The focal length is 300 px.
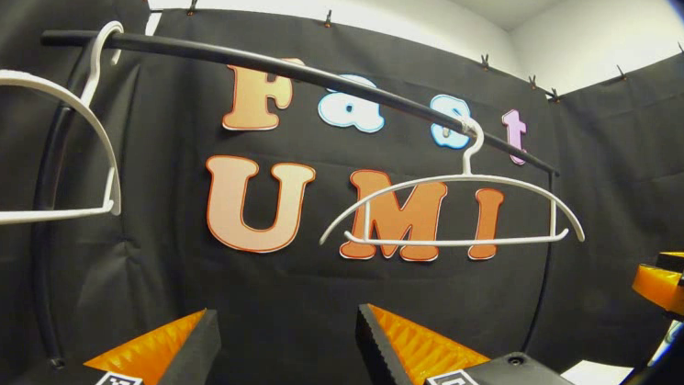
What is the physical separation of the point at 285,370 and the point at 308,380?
0.101 meters

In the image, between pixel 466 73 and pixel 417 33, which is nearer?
pixel 466 73

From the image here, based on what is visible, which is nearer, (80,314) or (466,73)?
(80,314)

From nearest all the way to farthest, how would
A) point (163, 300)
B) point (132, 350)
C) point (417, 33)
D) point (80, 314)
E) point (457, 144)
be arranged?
1. point (132, 350)
2. point (80, 314)
3. point (163, 300)
4. point (457, 144)
5. point (417, 33)

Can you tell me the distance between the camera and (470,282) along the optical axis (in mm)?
946

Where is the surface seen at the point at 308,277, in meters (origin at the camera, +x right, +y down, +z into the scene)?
(-0.096, 0.294, 0.859)

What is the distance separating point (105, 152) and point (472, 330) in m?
1.450

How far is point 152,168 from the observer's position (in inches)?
31.11

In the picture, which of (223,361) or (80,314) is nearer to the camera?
(80,314)

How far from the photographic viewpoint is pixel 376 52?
1067 mm

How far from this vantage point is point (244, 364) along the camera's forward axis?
2.607 feet

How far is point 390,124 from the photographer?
3.258ft

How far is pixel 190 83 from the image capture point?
85.5cm

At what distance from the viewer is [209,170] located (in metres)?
0.840

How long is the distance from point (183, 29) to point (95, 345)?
1.320 metres

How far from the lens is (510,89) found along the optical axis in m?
1.206

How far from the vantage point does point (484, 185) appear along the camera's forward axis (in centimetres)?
100.4

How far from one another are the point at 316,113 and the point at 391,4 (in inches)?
52.91

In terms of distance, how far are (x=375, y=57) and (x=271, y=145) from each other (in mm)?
603

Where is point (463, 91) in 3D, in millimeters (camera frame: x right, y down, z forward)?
(539, -472, 1119)

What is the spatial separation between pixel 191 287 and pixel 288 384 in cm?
52.6

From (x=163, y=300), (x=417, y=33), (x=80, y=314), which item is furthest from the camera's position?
(x=417, y=33)

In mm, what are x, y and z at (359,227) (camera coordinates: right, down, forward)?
(55, 121, 893)
